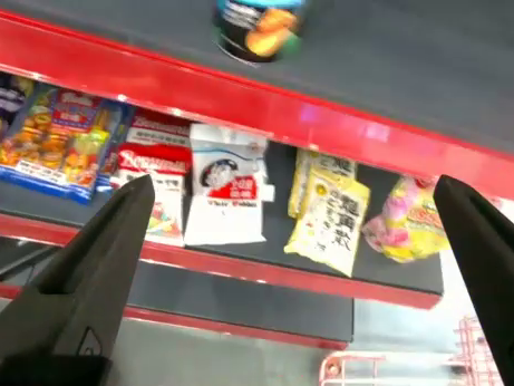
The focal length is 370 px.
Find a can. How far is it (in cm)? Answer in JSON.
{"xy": [259, 22], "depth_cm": 23.8}
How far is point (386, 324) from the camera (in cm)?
112.7
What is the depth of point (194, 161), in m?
0.65
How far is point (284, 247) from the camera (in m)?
0.67
